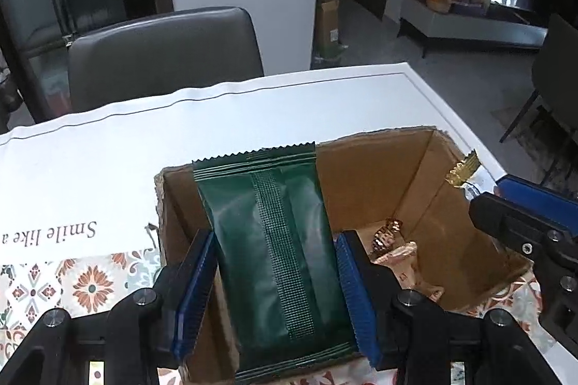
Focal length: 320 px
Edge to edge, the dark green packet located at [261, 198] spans 1.7 in.
